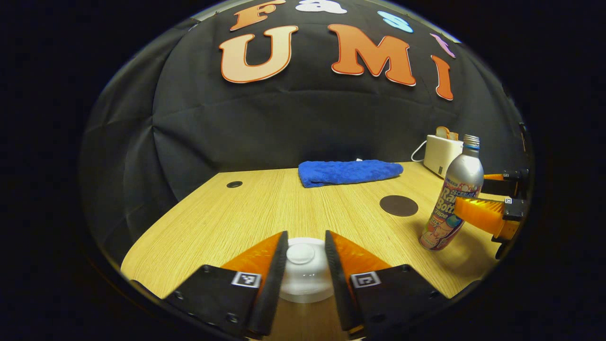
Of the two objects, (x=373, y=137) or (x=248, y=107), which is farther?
(x=373, y=137)

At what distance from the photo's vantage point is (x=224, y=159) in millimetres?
570

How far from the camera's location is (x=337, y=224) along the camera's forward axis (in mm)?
265

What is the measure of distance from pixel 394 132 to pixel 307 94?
1.231 ft

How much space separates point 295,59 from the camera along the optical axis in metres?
0.39

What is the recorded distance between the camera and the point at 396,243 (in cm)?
18.5

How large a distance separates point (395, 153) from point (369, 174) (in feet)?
0.84

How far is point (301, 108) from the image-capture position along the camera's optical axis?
0.49 meters

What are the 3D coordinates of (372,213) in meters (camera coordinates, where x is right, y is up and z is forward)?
(0.142, -0.091, 0.279)

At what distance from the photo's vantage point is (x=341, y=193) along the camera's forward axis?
38.3 centimetres

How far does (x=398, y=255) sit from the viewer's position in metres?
0.16

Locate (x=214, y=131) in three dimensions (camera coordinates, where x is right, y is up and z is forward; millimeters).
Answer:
(-352, 194, 507)

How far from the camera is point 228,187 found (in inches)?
18.42

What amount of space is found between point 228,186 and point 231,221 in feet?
0.74

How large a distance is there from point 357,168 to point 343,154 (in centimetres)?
11.9

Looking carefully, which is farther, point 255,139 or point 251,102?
point 255,139

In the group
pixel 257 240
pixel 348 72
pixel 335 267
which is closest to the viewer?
pixel 335 267

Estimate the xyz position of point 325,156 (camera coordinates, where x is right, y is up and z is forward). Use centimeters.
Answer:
(8.4, 8.2, 58.5)

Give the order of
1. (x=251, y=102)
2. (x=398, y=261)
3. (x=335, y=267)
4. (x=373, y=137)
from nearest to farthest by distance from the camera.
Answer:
1. (x=335, y=267)
2. (x=398, y=261)
3. (x=251, y=102)
4. (x=373, y=137)

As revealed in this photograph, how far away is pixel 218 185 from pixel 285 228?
1.193ft

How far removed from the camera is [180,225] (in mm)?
250

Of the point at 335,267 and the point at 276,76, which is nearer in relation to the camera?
the point at 335,267

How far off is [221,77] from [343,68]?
0.46 meters
